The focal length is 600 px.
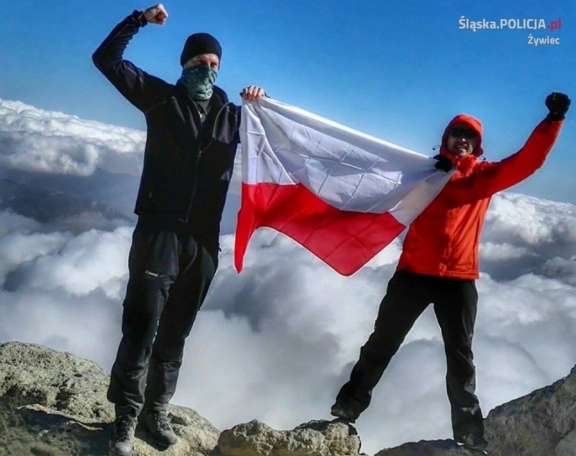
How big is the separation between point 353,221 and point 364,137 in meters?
1.06

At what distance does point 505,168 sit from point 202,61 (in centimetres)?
339

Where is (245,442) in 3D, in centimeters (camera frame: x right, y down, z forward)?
(-50, 252, 702)

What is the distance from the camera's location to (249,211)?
7098 millimetres

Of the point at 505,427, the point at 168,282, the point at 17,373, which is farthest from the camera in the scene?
the point at 17,373

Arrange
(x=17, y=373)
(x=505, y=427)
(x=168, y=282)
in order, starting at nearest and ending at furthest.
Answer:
1. (x=168, y=282)
2. (x=505, y=427)
3. (x=17, y=373)

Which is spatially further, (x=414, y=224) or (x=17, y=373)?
(x=17, y=373)

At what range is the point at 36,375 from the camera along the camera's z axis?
8.59 meters

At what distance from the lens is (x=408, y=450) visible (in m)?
7.41

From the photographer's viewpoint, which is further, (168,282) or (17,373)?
(17,373)

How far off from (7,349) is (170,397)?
423 cm

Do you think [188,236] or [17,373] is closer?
[188,236]

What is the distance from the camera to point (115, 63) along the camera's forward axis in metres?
6.03

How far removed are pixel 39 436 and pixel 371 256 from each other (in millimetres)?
4442

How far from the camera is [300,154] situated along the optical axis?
7406 mm

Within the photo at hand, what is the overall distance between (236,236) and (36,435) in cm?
327

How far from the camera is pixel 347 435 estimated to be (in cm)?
723

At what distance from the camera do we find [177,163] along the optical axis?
612 centimetres

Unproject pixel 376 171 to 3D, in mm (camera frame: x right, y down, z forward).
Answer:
(1091, -694, 7379)

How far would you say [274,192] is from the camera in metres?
7.36

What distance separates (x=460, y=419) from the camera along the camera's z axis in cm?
695

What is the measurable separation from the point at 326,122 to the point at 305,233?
1.40 metres

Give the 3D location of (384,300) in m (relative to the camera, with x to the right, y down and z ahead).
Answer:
(1.12, 0.85, 6.92)
